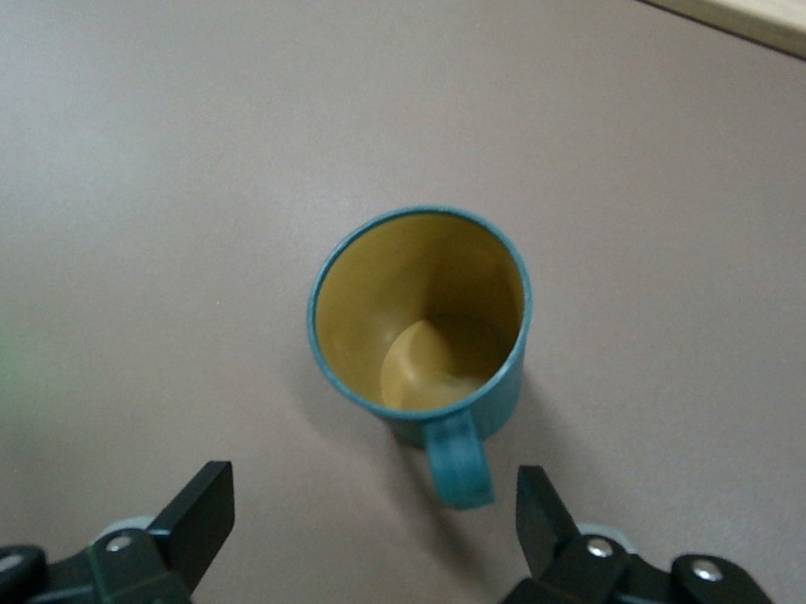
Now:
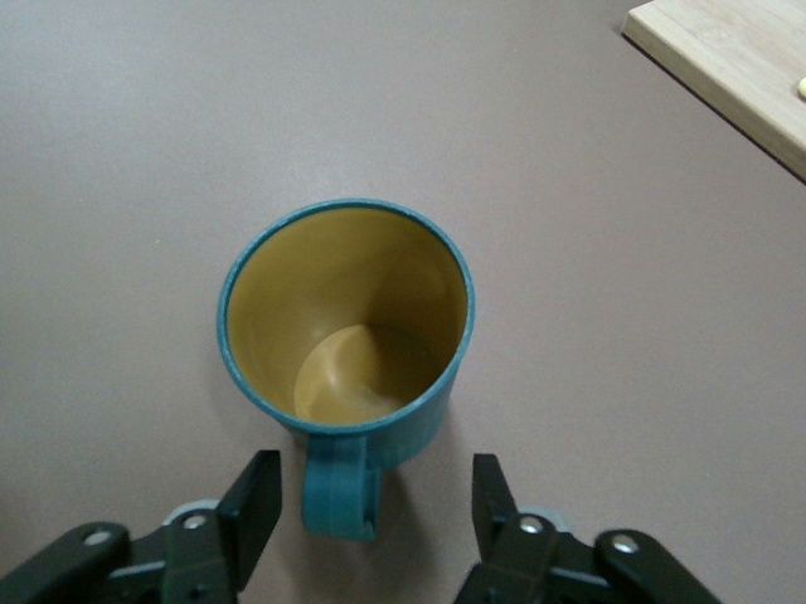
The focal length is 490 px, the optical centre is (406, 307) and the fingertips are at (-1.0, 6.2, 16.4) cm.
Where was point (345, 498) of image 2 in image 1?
[469, 467]
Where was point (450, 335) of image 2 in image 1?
[509, 306]
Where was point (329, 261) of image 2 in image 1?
[383, 271]
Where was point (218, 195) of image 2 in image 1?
[256, 246]
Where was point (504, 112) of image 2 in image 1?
[486, 87]
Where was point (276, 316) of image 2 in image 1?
[352, 332]
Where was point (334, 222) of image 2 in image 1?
[380, 236]
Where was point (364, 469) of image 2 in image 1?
[476, 439]
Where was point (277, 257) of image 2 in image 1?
[342, 279]
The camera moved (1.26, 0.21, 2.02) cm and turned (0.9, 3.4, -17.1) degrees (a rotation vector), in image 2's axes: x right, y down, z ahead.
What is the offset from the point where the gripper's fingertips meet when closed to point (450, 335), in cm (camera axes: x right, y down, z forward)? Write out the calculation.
In image 1: (509, 306)
Lens distortion: small
Without the rotation = (509, 306) rotated by (-0.9, -3.4, 17.1) degrees = (474, 339)
Parallax in x = 474 - 450 = 24 px
Pixels from centre = 474 - 406 = 68 px
Depth = (focal length * move right - pixels from centre * move ahead) / parallax = (490 * 1.26 - 68 * 2.02) / 24 = (617.4 - 137.36) / 24 = 480.04 / 24 = 20.0 cm
Right of the camera = (x - centre x) * depth / focal length = (450 - 406) * 20.0 / 490 = 1.8 cm
Down from the camera = (y - centre y) * depth / focal length = (335 - 307) * 20.0 / 490 = 1.1 cm
Offset = (right, down, depth) - fingertips = (1.8, 1.1, 20.0) - (-1.0, 6.2, 16.4) = (2.8, -5.1, 3.6) cm
Is that point where the fingertips would close? no
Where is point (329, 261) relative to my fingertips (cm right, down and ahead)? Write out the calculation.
In image 1: (383, 271)
Lens distortion: small
Without the rotation = (383, 271) rotated by (-0.9, -3.4, 17.1) degrees = (365, 269)
Parallax in x = 365 - 329 = 36 px
Pixels from centre = 365 - 406 = -41 px
Depth = (focal length * move right - pixels from centre * move ahead) / parallax = (490 * 1.26 - (-41) * 2.02) / 36 = (617.4 - (-82.82)) / 36 = 700.22 / 36 = 19.5 cm
Right of the camera = (x - centre x) * depth / focal length = (329 - 406) * 19.5 / 490 = -3.1 cm
Down from the camera = (y - centre y) * depth / focal length = (261 - 307) * 19.5 / 490 = -1.8 cm
Offset = (right, down, depth) - fingertips = (-3.1, -1.8, 19.5) - (-1.0, 6.2, 16.4) = (-2.1, -8.0, 3.1) cm
Is that point where the fingertips would close? no
